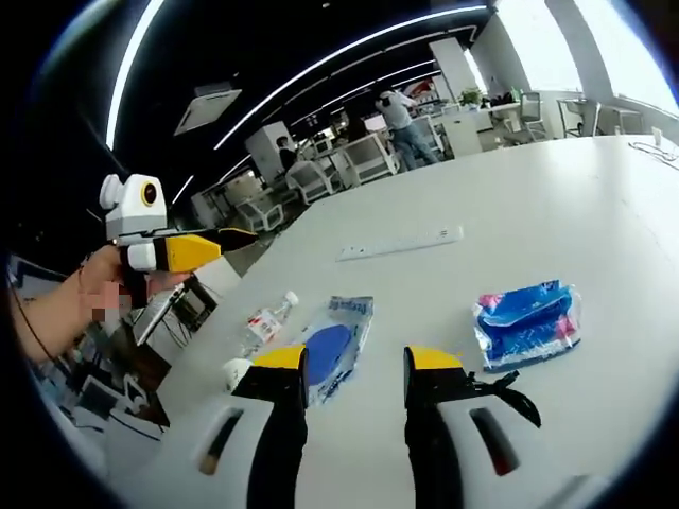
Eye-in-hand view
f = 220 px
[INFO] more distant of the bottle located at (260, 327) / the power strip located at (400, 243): power strip
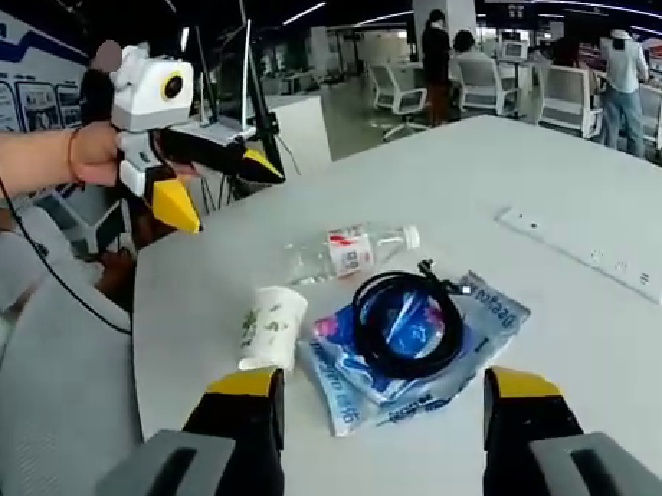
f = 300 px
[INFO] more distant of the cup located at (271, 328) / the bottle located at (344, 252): bottle
